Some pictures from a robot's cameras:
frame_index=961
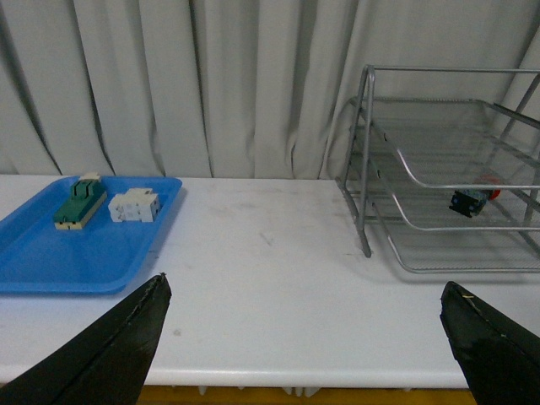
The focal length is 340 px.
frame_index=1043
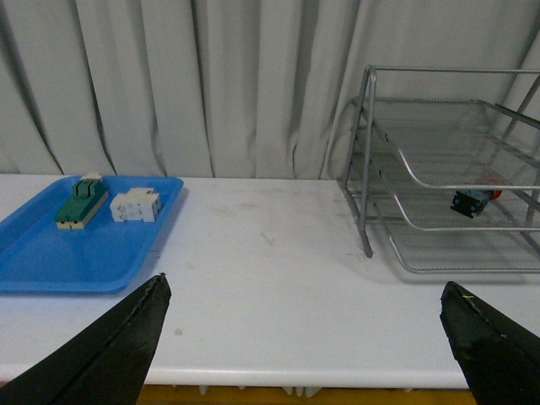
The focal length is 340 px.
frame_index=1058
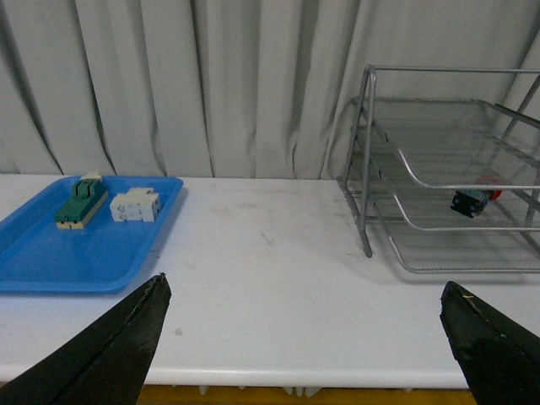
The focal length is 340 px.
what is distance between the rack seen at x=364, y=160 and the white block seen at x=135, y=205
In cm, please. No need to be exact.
Approx. 39cm.
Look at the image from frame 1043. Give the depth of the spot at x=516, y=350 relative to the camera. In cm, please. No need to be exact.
Approx. 7cm.
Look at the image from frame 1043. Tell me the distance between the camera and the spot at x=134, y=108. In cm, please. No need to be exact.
Approx. 65cm.
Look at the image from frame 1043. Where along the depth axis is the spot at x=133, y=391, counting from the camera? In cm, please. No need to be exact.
Approx. 8cm.
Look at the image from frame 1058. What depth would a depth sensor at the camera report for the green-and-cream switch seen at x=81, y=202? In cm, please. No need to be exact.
Approx. 59cm.
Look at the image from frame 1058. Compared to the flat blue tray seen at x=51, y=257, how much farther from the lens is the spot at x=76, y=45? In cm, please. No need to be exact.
Approx. 8cm.
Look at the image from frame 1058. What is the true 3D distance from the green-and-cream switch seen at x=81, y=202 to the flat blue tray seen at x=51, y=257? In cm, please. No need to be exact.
Approx. 11cm.
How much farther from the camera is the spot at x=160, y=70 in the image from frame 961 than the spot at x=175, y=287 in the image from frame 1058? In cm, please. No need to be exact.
14cm.
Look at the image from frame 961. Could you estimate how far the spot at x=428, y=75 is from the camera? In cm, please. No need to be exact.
Approx. 61cm.
